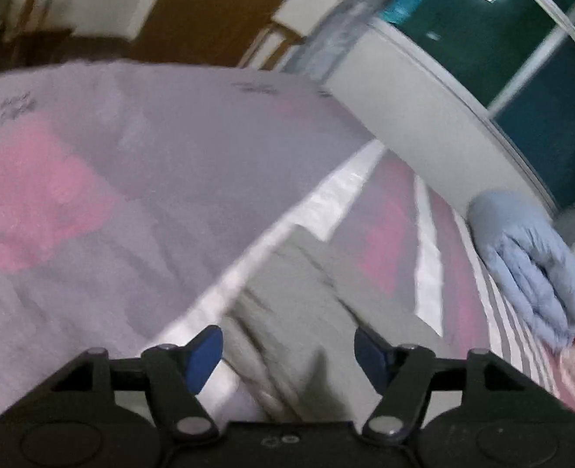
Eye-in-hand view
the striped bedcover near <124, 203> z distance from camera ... 22.6 cm
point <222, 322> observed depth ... 20.9 cm
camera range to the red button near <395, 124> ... not in the image
